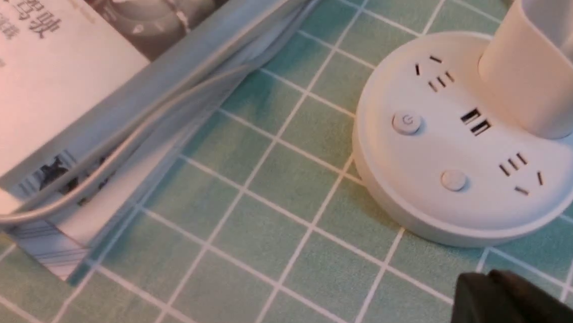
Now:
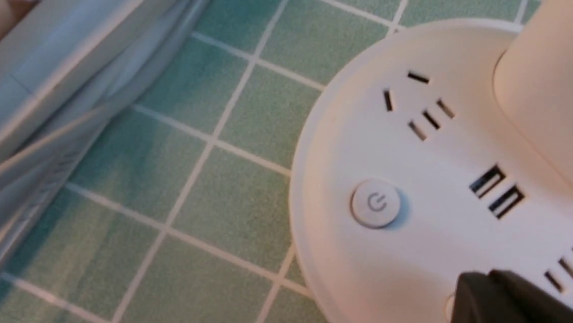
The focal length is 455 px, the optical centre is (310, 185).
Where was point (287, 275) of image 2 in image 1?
[347, 171]
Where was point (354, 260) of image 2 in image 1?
[392, 150]
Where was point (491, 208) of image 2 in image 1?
[472, 130]
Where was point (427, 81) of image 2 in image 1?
[440, 61]
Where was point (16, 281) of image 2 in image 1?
[187, 159]
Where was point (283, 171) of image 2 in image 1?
[348, 113]
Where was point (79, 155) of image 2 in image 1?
[228, 92]
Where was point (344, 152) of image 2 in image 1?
[390, 94]
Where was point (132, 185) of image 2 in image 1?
[258, 113]
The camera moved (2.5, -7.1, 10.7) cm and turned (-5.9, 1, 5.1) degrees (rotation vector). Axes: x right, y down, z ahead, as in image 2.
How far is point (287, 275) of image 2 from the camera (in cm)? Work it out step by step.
Match in image 1: (347, 171)
Lens distortion: small
Without the rotation = (347, 171) rotated by (5.9, -1, -5.1) degrees = (336, 121)
Disparity in y = 121 − 275 = -154 px
Pixels from centre = 121 − 185 = -64 px
Depth = (focal length × move down − pixels from centre × move ahead) ÷ disparity = (455 × (-7.1) − (-64) × 10.7) ÷ (-154) = (-3230.5 − (-684.8)) ÷ (-154) = -2545.7 ÷ (-154) = 16.5 cm
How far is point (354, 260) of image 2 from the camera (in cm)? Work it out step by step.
Match in image 1: (392, 150)
Lens distortion: small
Without the rotation = (392, 150) rotated by (5.9, -1, -5.1) degrees = (379, 96)
Disparity in y = 96 − 260 = -164 px
Pixels from centre = 96 − 185 = -89 px
Depth = (focal length × move down − pixels from centre × move ahead) ÷ disparity = (455 × (-7.1) − (-89) × 10.7) ÷ (-164) = (-3230.5 − (-952.3)) ÷ (-164) = -2278.2 ÷ (-164) = 13.9 cm
